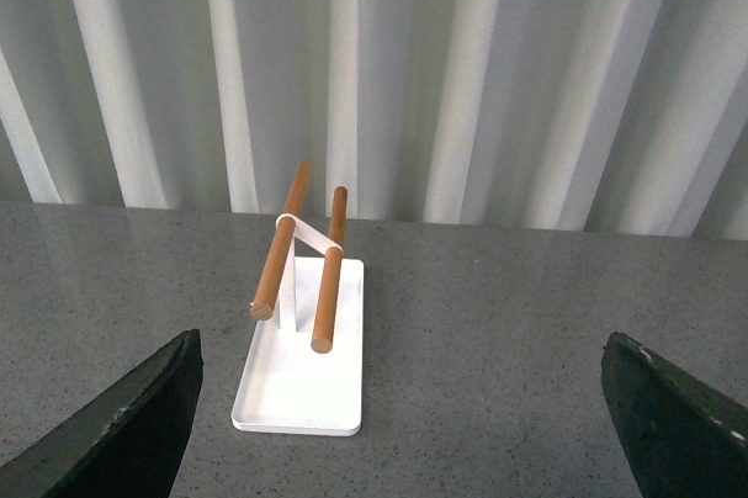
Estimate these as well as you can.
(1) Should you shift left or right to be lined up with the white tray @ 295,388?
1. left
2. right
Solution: 1.
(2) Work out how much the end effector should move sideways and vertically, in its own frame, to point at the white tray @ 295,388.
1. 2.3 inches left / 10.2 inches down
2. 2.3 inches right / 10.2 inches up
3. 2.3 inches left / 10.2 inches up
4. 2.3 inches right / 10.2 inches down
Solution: 1.
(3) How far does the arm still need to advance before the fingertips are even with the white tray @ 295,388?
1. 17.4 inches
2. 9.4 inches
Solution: 2.
